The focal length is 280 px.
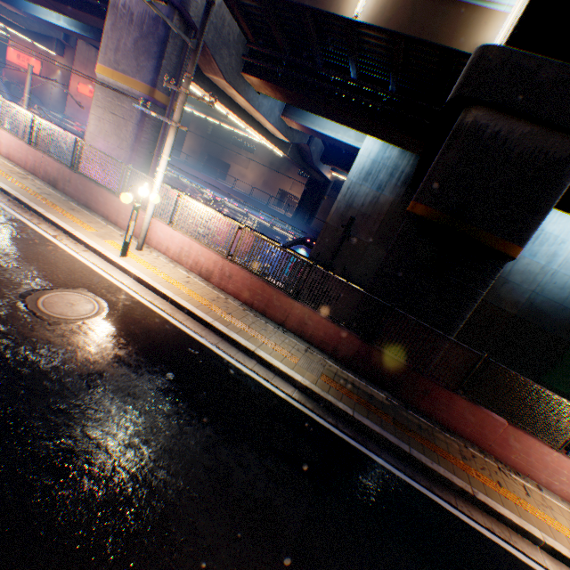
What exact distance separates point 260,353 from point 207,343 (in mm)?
1318

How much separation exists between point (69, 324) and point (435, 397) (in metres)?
8.87

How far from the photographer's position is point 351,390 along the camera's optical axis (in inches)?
293

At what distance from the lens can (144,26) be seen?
35.3 ft

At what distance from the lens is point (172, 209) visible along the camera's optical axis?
966 centimetres

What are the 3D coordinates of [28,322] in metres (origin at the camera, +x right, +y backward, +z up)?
(-4.70, -5.23, -0.69)

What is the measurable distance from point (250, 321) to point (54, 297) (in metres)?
4.65

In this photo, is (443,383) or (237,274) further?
(237,274)

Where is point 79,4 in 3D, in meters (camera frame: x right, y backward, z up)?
(-12.01, -16.67, 16.44)

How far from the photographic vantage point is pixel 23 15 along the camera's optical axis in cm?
2748

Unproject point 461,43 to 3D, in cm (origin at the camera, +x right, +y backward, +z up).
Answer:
(508, -820, 695)

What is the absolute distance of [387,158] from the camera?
677 inches

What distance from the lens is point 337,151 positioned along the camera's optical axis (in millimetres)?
28703

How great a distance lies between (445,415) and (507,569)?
3165mm

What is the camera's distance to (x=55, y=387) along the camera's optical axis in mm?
4344

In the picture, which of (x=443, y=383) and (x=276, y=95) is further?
(x=276, y=95)

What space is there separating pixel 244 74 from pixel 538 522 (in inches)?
738

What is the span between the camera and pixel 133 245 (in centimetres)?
980

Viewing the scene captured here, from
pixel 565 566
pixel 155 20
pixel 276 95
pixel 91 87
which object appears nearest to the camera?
pixel 565 566

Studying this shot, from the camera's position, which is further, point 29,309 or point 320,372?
point 320,372

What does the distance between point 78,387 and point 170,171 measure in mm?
25745

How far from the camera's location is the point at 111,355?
5.36 meters

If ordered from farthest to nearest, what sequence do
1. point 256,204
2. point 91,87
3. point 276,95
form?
point 91,87 > point 256,204 > point 276,95
